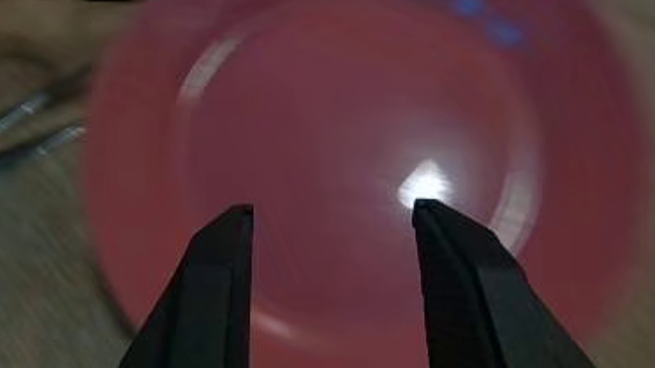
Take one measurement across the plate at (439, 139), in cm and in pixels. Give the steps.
True size: about 22.1 cm
Edges: (109, 293), (623, 54)
Size in pixels = sqrt((623 - 109)^2 + (293 - 54)^2) = 567 px
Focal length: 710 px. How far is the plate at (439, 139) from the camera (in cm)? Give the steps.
Distance from the camera = focal length * true size / size in pixels = 710 * 22.1 / 567 = 27.7 cm
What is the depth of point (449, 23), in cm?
31.9
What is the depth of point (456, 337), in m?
0.084
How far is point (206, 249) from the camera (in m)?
0.090
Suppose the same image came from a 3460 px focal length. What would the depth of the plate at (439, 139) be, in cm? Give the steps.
Distance from the camera = focal length * true size / size in pixels = 3460 * 22.1 / 567 = 134.9 cm
